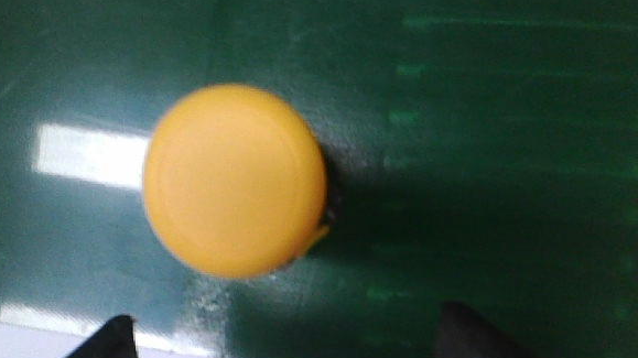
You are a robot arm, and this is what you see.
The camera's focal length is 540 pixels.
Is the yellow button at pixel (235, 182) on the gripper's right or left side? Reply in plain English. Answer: From the hand's current position, the yellow button at pixel (235, 182) is to the left.
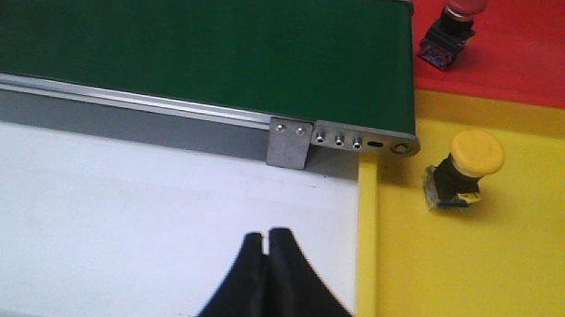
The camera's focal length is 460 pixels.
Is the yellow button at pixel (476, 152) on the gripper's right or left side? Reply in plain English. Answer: From the hand's current position, the yellow button at pixel (476, 152) is to the right.
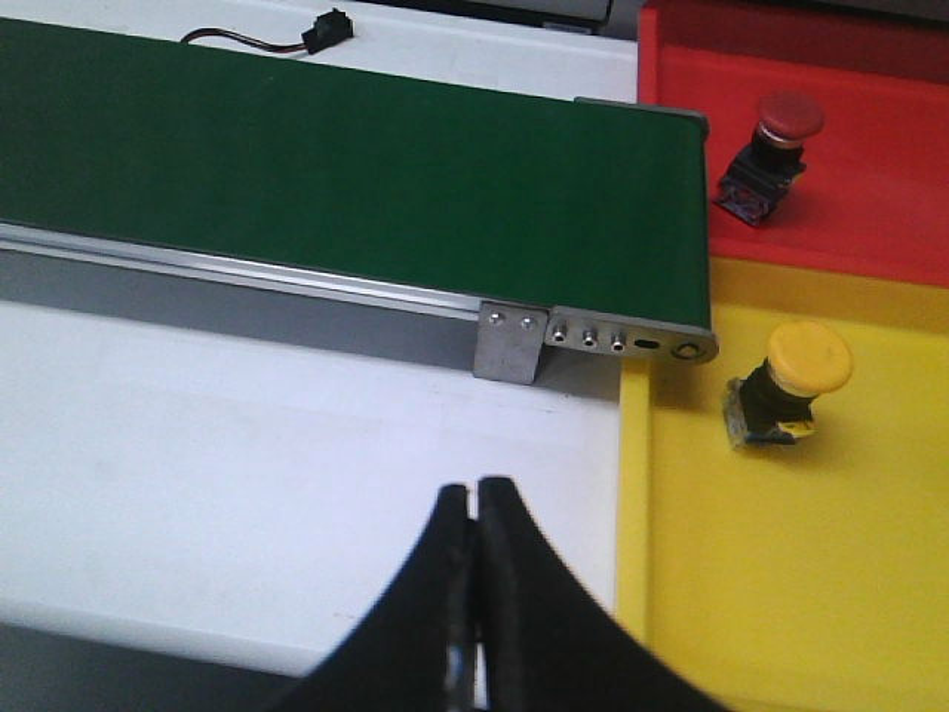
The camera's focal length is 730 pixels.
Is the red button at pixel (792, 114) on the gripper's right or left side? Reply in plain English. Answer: From the hand's current position, the red button at pixel (792, 114) is to the right.
